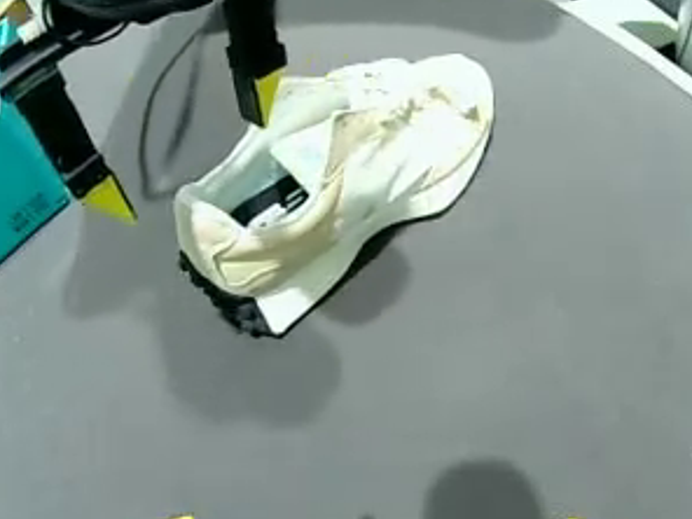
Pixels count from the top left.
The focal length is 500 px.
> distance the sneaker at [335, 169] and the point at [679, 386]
0.275 m
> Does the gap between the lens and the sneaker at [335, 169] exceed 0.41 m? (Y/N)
N
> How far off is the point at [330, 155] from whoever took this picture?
0.303 m
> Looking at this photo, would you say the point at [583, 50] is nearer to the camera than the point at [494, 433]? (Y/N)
N
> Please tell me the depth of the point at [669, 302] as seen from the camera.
0.311 m
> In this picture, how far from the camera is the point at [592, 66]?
0.462 m
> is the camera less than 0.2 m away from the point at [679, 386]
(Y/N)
N
